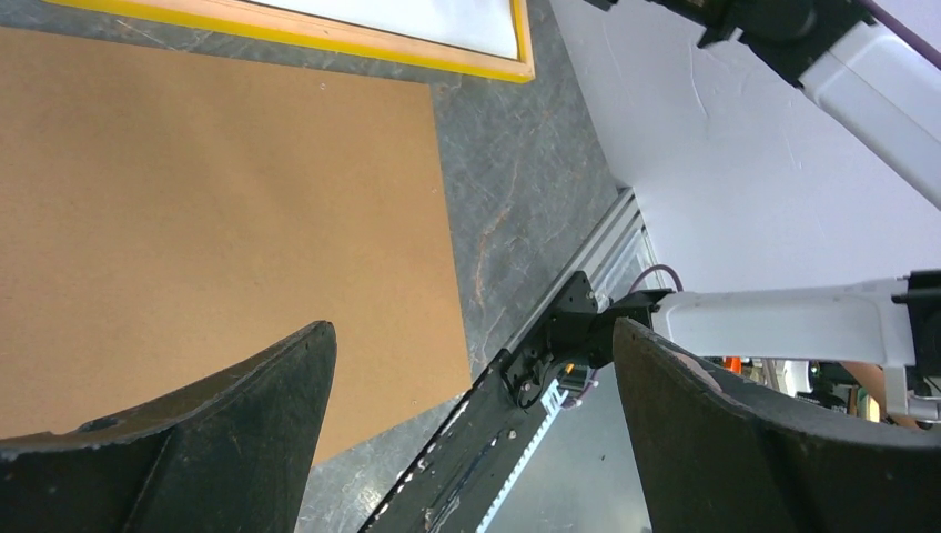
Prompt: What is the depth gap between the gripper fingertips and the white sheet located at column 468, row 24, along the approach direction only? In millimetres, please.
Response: 434 millimetres

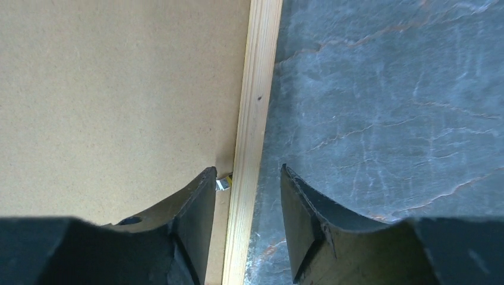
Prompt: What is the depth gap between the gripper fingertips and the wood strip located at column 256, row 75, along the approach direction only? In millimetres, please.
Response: 34 millimetres

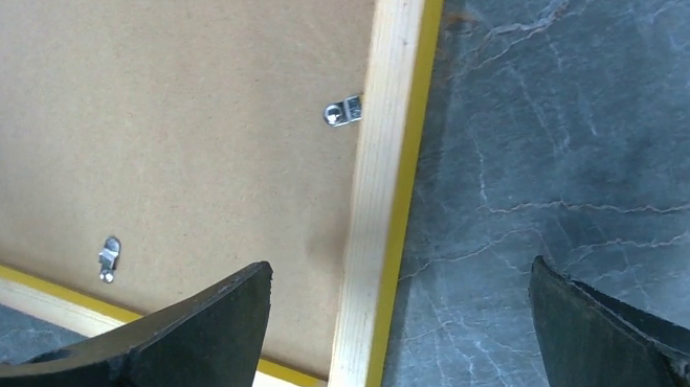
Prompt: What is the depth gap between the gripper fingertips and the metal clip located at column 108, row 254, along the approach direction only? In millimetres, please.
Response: 39 millimetres

